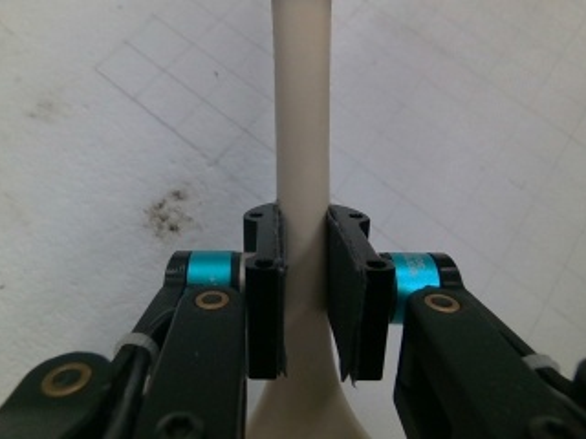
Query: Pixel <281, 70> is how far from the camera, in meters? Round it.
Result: about 0.09 meters
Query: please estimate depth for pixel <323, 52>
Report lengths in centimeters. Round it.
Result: about 9 centimeters
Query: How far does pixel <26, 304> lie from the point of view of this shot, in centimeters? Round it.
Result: about 14 centimeters
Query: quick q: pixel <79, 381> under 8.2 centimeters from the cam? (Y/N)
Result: Y
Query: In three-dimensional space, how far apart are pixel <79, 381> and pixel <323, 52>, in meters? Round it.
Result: about 0.08 meters
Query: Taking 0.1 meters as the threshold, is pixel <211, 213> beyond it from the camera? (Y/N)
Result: Y
